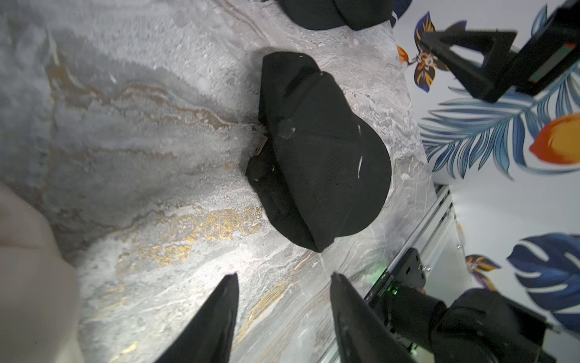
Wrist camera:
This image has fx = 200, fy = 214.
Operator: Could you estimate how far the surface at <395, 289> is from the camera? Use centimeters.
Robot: 30.8 cm or so.
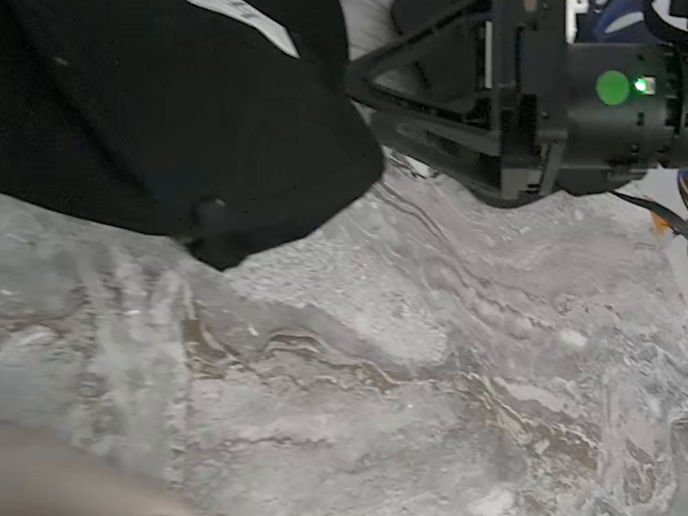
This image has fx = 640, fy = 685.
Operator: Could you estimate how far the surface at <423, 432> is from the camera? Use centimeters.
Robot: 37.3 cm or so.
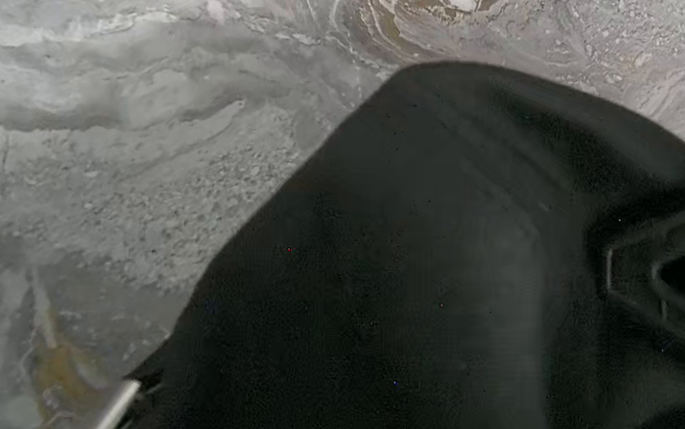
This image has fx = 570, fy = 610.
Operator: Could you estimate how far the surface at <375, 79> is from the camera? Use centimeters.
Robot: 22.4 cm or so.
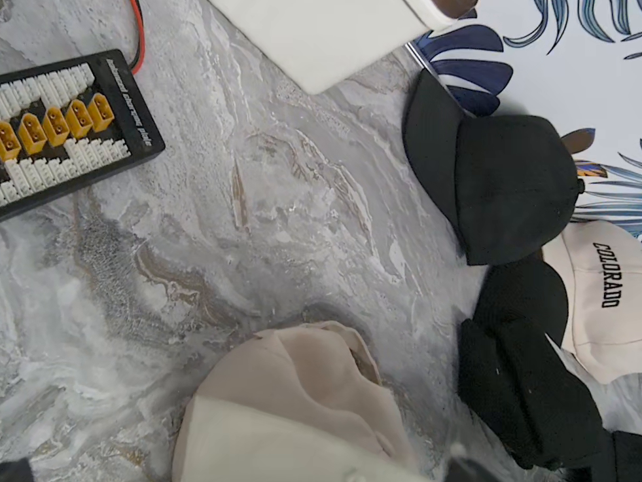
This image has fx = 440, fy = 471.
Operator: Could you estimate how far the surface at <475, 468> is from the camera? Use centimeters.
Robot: 10.1 cm or so.
